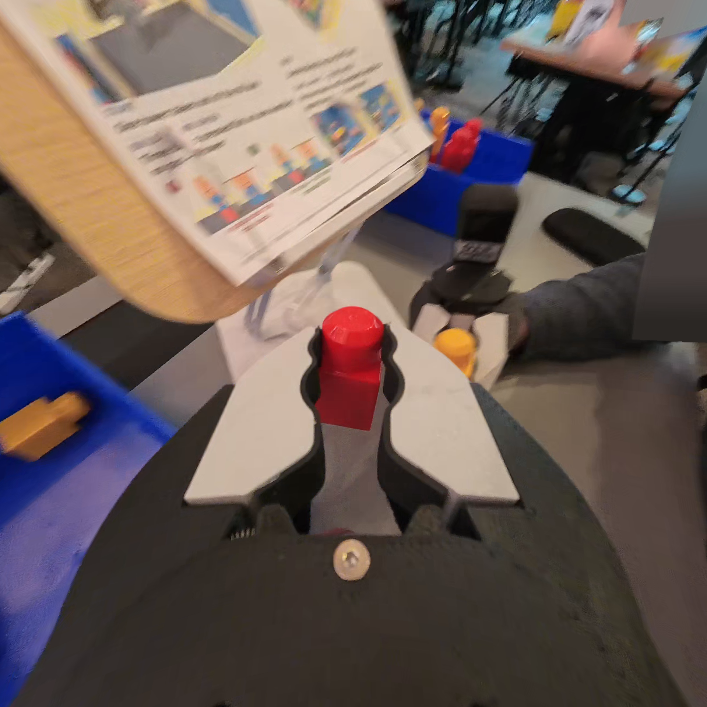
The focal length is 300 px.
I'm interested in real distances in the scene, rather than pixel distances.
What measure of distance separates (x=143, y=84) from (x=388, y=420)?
0.733ft

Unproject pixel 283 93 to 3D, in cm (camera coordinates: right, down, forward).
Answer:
(-5.1, -19.0, 21.6)

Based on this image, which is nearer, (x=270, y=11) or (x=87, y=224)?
(x=87, y=224)

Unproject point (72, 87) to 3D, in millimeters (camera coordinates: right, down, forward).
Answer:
(-137, -129, 144)

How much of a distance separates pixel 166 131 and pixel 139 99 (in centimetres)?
1.7

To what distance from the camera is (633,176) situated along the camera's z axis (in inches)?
97.63

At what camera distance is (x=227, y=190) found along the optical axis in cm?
18.9

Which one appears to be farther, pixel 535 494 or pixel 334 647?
pixel 535 494

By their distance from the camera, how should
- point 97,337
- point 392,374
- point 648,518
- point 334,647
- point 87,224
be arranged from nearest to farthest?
point 334,647
point 392,374
point 87,224
point 648,518
point 97,337

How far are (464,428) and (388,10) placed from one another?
4125 mm

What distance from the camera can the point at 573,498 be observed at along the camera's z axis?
0.204ft

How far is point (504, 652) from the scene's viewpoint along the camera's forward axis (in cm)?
4.0

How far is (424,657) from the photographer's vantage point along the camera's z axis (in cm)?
4.0

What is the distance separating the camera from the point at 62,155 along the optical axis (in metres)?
0.143

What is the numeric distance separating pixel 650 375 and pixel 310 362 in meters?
0.515

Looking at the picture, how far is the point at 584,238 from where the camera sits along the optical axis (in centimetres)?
53.7

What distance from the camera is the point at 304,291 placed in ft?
1.360

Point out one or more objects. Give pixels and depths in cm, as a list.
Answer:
- printed instruction sheet (237, 126): 19.5 cm
- blue bin (57, 478): 26.6 cm
- yellow block (42, 424): 26.2 cm
- red block (350, 382): 12.9 cm
